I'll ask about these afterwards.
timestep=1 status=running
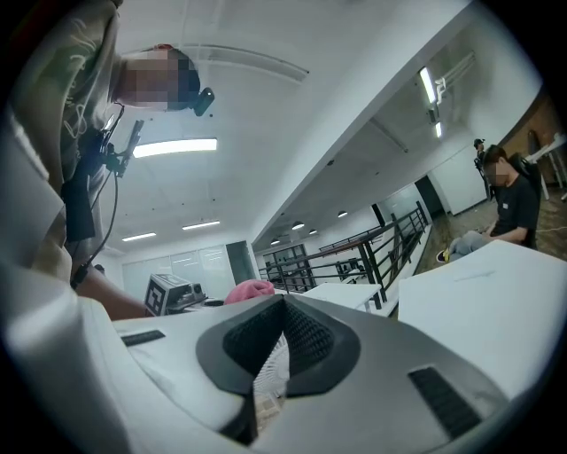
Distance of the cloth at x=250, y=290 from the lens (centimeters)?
20

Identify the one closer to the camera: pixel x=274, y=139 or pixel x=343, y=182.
pixel x=274, y=139

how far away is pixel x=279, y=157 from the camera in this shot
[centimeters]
247

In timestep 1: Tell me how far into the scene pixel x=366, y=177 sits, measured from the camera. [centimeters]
507

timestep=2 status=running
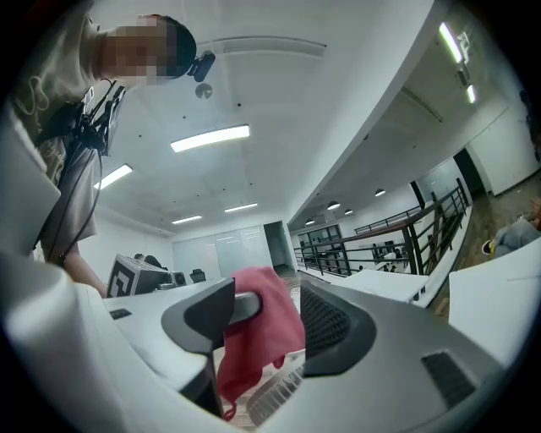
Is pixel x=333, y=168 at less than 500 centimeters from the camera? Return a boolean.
true

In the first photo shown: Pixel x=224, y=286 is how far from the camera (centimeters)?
444

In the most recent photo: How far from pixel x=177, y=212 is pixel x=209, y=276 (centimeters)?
302

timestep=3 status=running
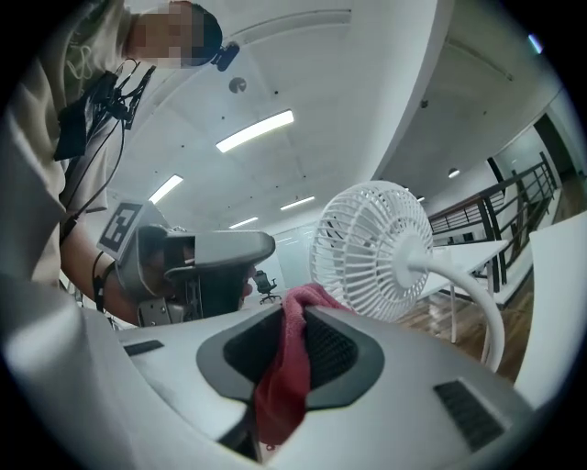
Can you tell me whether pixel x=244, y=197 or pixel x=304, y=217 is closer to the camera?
pixel x=244, y=197

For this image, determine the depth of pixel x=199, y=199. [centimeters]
400

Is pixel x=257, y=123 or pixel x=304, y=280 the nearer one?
pixel x=257, y=123

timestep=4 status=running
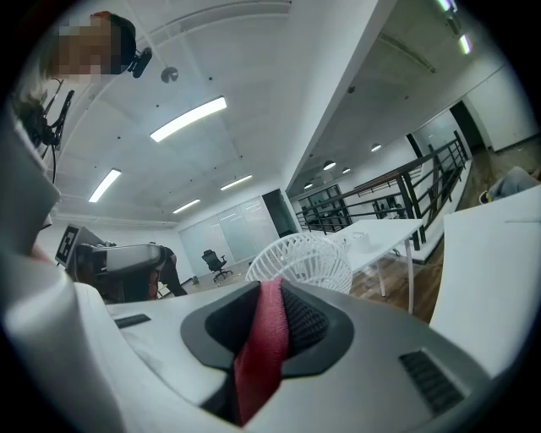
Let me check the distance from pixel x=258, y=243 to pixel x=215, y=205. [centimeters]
247

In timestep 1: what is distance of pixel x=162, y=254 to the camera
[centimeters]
383

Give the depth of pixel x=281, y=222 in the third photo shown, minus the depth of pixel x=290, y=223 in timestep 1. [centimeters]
-160

